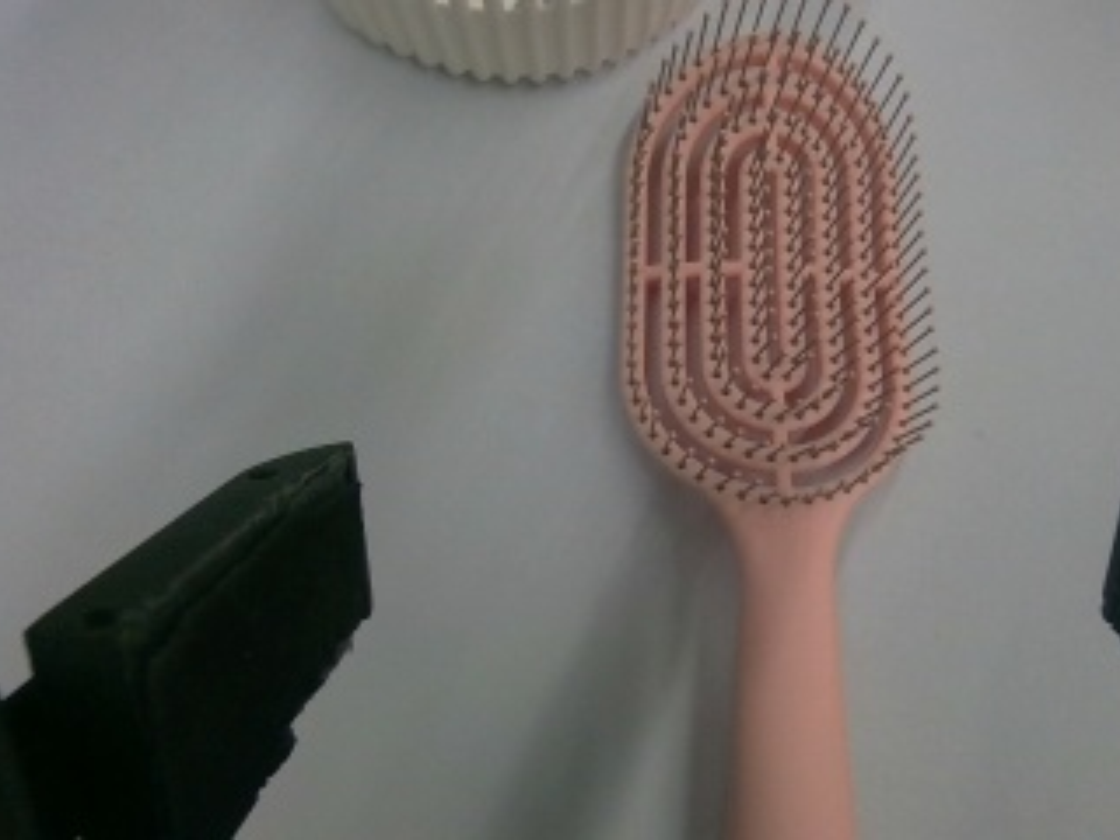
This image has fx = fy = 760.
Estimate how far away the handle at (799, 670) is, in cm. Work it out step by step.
Actual size ≈ 2.2 cm
Edges: (741, 671), (843, 670)
Size in the image = √((843 − 741)² + (671 − 670)²) = 102 px
Distance from the camera = focal length × actual size / size in the image = 760 × 2.2 / 102 = 16.4 cm
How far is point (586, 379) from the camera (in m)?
0.193
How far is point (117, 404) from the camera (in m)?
0.184
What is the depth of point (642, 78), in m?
0.213
